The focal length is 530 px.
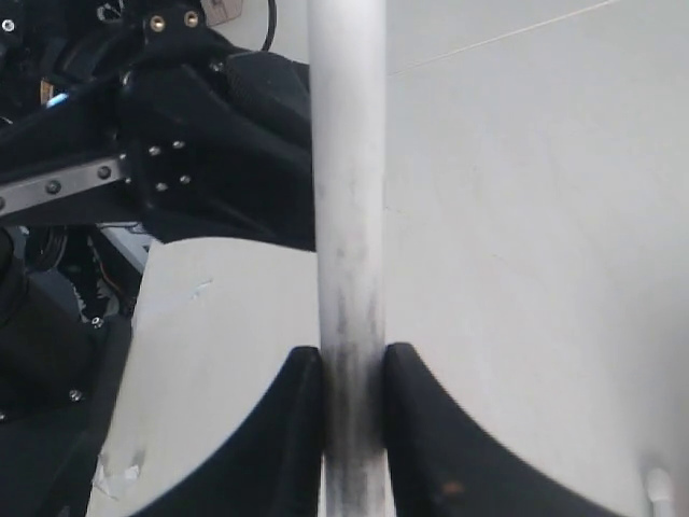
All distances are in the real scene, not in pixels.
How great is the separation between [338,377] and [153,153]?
0.105 meters

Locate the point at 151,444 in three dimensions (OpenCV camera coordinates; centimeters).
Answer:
(-15.0, 16.2, 41.9)

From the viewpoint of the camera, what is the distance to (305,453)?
8.3cm

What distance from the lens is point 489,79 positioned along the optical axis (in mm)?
638

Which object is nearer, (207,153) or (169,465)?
(207,153)

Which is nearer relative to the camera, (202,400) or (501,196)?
(202,400)

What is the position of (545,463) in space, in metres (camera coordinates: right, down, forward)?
(0.123, 0.137, 0.325)

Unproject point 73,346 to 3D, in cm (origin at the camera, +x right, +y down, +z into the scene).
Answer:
(-22.2, 9.0, 44.2)

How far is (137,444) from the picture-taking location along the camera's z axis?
1.388 ft

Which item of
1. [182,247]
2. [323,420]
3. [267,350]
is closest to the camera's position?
[323,420]

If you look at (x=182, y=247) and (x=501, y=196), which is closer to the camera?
(x=501, y=196)

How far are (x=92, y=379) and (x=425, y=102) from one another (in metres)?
0.462

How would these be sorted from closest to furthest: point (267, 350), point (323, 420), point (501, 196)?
point (323, 420) < point (267, 350) < point (501, 196)

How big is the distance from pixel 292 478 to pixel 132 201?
136 mm

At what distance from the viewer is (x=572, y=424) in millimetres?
336

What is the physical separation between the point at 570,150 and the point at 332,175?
0.475m

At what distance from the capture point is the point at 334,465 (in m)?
0.109

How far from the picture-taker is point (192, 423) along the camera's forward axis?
16.58 inches

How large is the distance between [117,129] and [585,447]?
312mm

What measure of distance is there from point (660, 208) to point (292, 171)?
37.7 centimetres

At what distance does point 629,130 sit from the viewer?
0.505m

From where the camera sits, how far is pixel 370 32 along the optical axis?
0.090m

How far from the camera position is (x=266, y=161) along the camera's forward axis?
16.9cm
